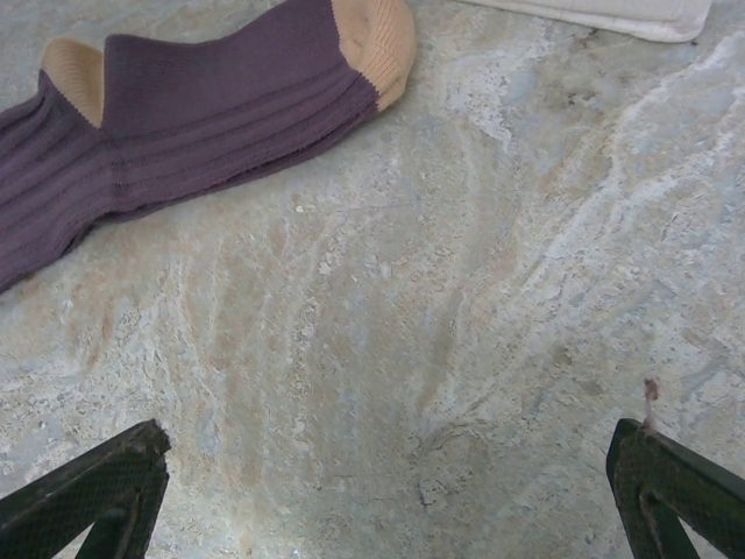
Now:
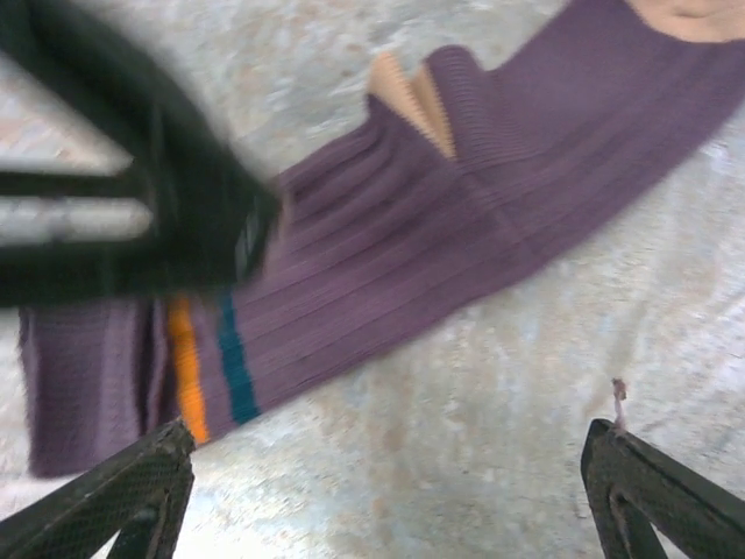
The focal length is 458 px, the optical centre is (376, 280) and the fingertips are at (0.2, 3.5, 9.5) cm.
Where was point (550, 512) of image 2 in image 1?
[399, 507]
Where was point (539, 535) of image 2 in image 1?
[392, 530]
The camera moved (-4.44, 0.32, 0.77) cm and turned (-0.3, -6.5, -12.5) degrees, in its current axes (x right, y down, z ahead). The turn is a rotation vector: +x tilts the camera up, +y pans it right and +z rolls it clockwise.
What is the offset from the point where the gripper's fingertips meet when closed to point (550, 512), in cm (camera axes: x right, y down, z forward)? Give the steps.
Match in image 1: (399, 507)
Lens distortion: small
With the camera's turn undone = (399, 507) rotated by (0.3, 6.5, 12.5) degrees = (401, 511)
Shift in x = 401 − 550 = -149 px
Pixels from centre = 401 − 376 = 25 px
Depth = (focal length × move right − pixels from centre × move ahead) / shift = (458 × (-4.44) − 25 × 0.77) / (-149) = (-2033.52 − 19.25) / (-149) = -2052.77 / (-149) = 13.8 cm
Right of the camera = (x − centre x) × depth / focal length = (550 − 376) × 13.8 / 458 = 5.2 cm
Down from the camera = (y − centre y) × depth / focal length = (512 − 280) × 13.8 / 458 = 7.0 cm
From the fingertips = (right, down, depth) − fingertips = (5.2, 7.0, 13.8) − (0.2, 3.5, 9.5) = (5.0, 3.5, 4.3) cm
Would closing now pinch that exact spot? no
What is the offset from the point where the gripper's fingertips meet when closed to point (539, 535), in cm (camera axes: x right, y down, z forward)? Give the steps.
Match in image 1: (392, 530)
Lens distortion: small
With the camera's turn undone = (392, 530) rotated by (0.3, 6.5, 12.5) degrees = (389, 531)
Shift in x = 389 − 539 = -150 px
Pixels from centre = 389 − 376 = 13 px
Depth = (focal length × move right − pixels from centre × move ahead) / shift = (458 × (-4.44) − 13 × 0.77) / (-150) = (-2033.52 − 10.01) / (-150) = -2043.53 / (-150) = 13.6 cm
Right of the camera = (x − centre x) × depth / focal length = (539 − 376) × 13.6 / 458 = 4.8 cm
Down from the camera = (y − centre y) × depth / focal length = (535 − 280) × 13.6 / 458 = 7.6 cm
From the fingertips = (right, down, depth) − fingertips = (4.8, 7.6, 13.6) − (0.2, 3.5, 9.5) = (4.6, 4.1, 4.1) cm
Would closing now pinch that exact spot? no
